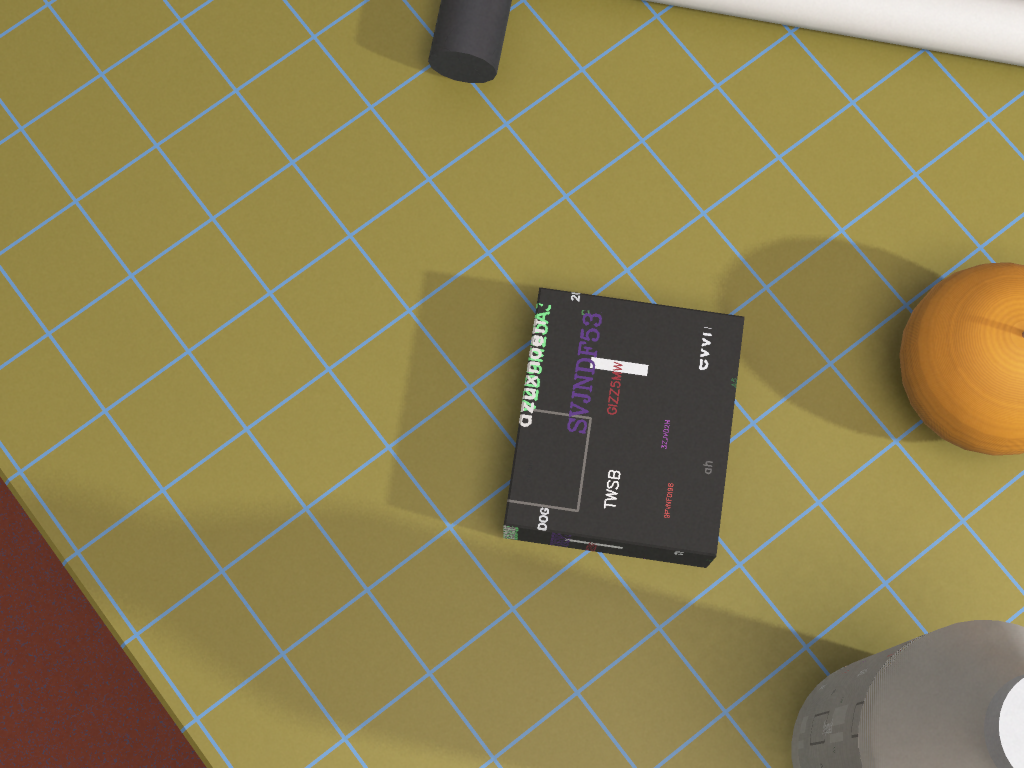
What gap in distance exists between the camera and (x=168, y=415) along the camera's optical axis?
2.040 ft

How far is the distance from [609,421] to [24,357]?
22.1cm

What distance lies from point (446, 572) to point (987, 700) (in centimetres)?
23.1

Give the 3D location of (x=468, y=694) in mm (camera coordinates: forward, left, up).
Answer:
(598, 16, -111)

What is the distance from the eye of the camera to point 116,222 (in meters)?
0.640

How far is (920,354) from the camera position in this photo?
582mm

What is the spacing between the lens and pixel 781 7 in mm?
642

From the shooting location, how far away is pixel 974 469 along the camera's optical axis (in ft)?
2.030

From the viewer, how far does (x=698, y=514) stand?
583 mm

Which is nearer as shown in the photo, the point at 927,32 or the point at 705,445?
the point at 705,445

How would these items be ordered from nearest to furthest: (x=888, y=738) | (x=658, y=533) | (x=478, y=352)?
(x=888, y=738)
(x=658, y=533)
(x=478, y=352)

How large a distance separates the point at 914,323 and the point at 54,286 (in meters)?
0.319

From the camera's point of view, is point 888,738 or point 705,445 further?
point 705,445

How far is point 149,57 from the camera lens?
0.657 metres

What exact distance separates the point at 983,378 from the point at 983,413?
0.013m

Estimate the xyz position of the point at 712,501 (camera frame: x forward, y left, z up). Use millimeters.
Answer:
(584, -70, -41)

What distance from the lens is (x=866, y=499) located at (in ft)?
2.020
